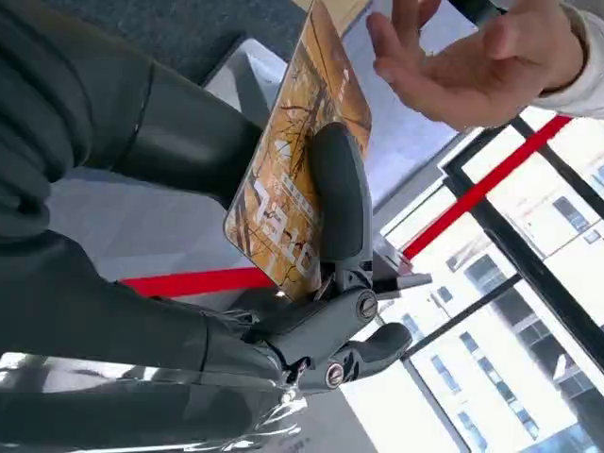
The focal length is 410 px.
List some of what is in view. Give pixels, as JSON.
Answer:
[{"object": "card", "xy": [298, 179]}]

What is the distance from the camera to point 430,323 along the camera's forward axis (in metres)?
3.664

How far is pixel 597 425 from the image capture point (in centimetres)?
275.7

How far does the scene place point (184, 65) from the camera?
1.434 meters

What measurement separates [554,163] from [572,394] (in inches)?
69.29

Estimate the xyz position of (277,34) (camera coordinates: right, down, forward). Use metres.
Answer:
(-0.086, -0.711, 1.522)

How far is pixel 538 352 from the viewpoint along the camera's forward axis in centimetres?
306.2

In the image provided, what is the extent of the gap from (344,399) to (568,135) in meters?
2.617

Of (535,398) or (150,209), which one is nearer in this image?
(150,209)

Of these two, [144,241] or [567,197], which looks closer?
[144,241]

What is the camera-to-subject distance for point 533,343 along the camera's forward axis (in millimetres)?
3095

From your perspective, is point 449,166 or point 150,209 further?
point 449,166

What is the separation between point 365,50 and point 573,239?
7.284ft

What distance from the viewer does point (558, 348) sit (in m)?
2.969

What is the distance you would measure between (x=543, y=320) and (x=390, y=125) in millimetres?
1988

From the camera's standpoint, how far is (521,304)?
10.432ft

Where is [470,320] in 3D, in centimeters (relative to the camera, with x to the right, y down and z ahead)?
(146.7, 81.8, 343.1)

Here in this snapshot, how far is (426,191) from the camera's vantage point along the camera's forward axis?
354.6 cm
